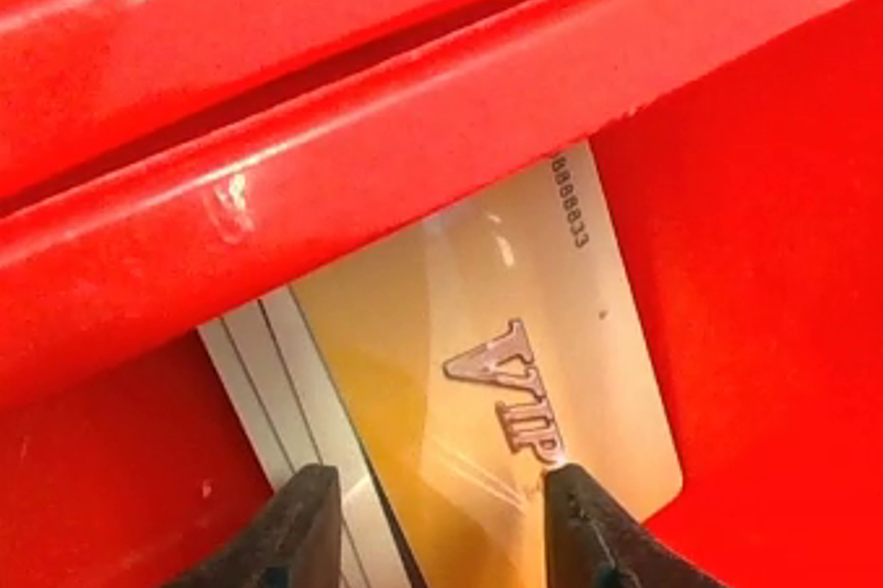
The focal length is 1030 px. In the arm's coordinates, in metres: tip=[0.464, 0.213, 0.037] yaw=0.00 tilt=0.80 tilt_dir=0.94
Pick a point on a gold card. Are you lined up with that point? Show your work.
Gold card: pixel (480, 347)
Going straight down, the gripper lands at: (402, 459)
Gap right in the image ≈ 0.013 m
Gap up in the image ≈ 0.017 m
Image right, in the arm's axes = (cos(yaw), sin(yaw)) = (cos(0.00), sin(0.00)) = (1.000, 0.000)
Image up, in the arm's axes = (-sin(yaw), cos(yaw)) = (0.000, 1.000)
Move = gap right × image right + gap up × image up = 0.013 × (1.000, 0.000) + 0.017 × (0.000, 1.000) = (0.013, 0.017) m
New position = tip + move = (0.464, 0.213) + (0.013, 0.017) = (0.477, 0.230) m
Length of the move = √(0.013² + 0.017²) = 0.021 m
Lined up (within 0.02 m)? 0.021 ≥ 0.02, so no
